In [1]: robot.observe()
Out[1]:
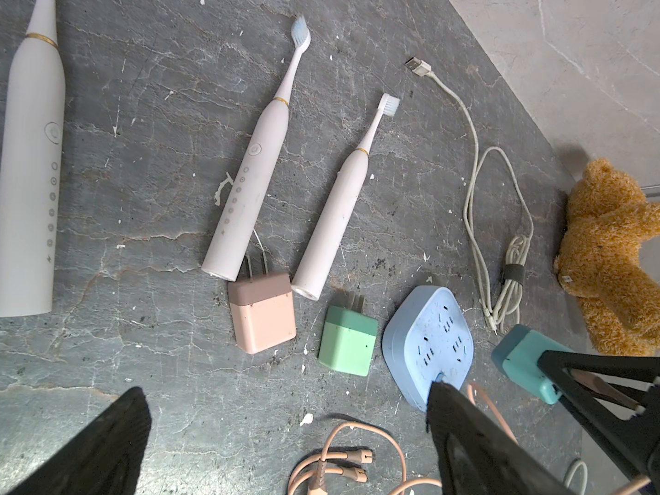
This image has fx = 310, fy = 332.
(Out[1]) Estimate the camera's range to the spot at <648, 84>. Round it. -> About 0.51 metres.
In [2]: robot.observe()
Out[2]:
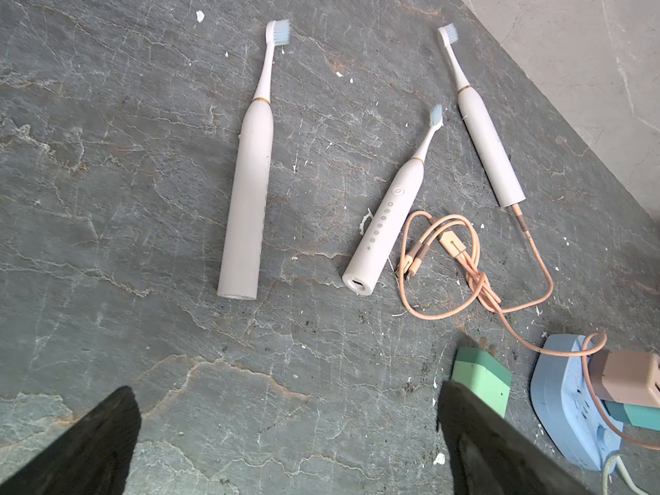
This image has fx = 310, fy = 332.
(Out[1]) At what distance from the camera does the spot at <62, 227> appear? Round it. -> It's 0.16 metres away.
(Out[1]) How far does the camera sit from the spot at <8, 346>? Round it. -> Roughly 0.14 metres.
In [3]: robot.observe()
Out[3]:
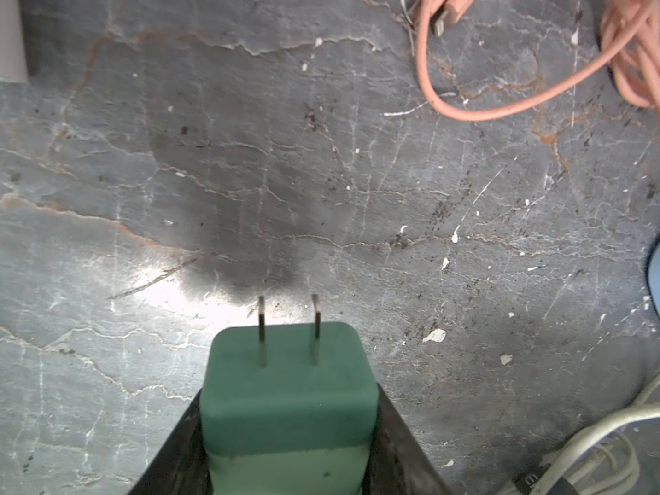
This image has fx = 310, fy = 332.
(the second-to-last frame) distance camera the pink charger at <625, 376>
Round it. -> The depth is 0.32 metres.
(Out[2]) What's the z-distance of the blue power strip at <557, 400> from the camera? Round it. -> Roughly 0.32 metres from the viewpoint.
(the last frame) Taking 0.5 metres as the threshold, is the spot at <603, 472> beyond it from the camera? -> no
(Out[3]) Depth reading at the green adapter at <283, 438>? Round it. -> Approximately 0.07 metres.
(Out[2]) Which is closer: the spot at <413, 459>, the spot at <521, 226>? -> Should be the spot at <413, 459>.
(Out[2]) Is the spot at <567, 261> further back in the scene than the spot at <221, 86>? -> yes
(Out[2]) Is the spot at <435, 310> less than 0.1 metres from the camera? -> no
